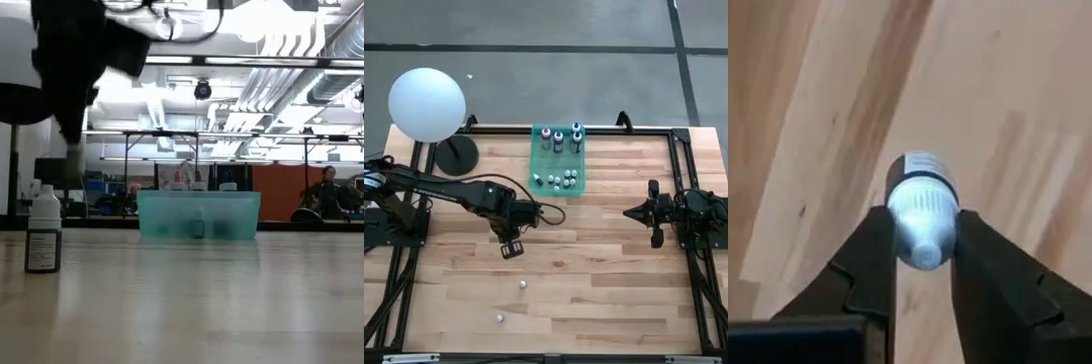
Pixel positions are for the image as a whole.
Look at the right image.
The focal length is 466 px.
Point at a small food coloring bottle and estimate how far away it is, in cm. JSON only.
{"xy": [922, 197], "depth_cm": 10.4}
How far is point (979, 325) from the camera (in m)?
0.080
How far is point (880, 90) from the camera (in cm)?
20.4
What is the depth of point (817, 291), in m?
0.067
